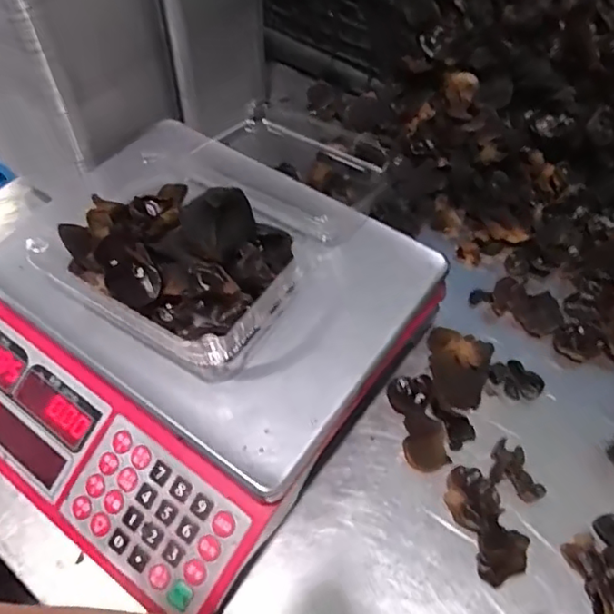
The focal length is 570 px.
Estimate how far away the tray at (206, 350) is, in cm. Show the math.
Opposite edges: (40, 244), (219, 379)
Physical size ≈ 15.8 cm
Size in the image = √((219 − 40)² + (379 − 244)²) = 224 px
Distance from the camera = focal length × physical size ÷ size in the image = 570 × 15.8 ÷ 224 = 40.2 cm
